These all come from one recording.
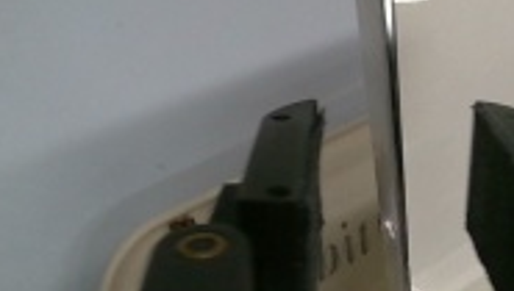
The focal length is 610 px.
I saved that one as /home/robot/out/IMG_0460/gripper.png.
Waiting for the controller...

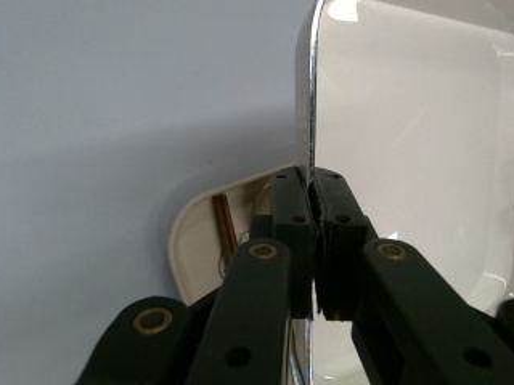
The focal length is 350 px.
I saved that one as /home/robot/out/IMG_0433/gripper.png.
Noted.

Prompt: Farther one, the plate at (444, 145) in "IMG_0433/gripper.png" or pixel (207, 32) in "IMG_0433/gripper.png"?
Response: pixel (207, 32) in "IMG_0433/gripper.png"

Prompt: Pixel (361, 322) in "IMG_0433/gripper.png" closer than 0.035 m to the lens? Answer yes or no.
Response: no

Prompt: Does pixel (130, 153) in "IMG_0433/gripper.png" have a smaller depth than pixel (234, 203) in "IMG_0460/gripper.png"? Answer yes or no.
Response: no

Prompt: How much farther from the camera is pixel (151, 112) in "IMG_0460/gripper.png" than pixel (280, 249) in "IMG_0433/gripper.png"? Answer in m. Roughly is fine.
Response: 0.16 m

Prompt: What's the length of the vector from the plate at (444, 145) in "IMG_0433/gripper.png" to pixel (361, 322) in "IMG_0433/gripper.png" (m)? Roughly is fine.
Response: 0.12 m

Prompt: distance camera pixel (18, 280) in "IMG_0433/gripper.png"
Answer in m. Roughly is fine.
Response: 0.18 m

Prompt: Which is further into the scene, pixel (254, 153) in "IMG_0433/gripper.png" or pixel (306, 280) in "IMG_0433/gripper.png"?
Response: pixel (254, 153) in "IMG_0433/gripper.png"

